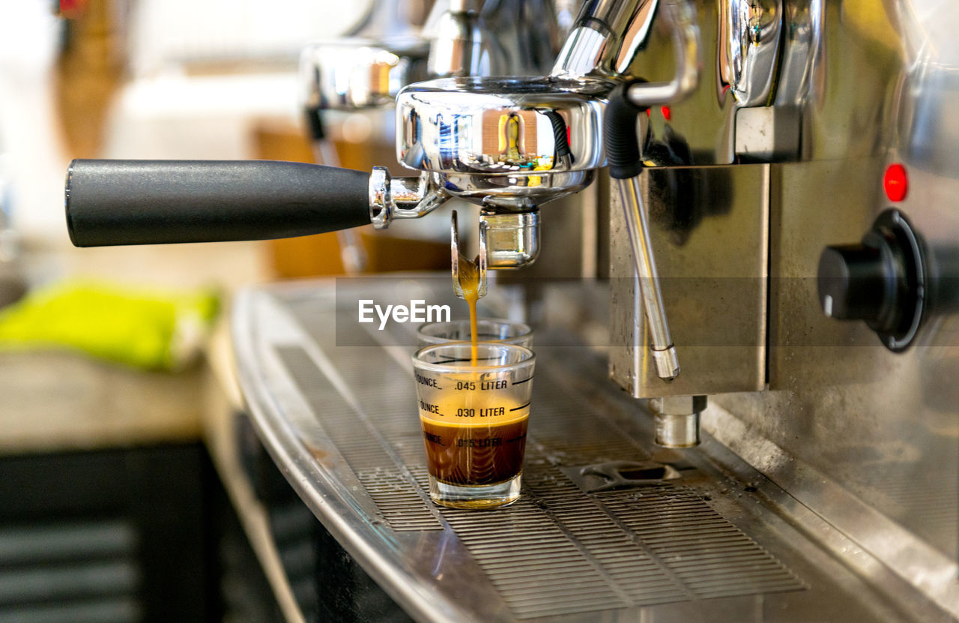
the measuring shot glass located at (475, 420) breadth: 4.5 cm
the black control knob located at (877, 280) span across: 5.0 cm
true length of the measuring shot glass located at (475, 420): 6.9 cm
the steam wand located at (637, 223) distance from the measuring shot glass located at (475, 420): 10.6 cm
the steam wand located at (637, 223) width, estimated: 0.8 cm
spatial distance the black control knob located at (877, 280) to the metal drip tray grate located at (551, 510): 16.7 cm
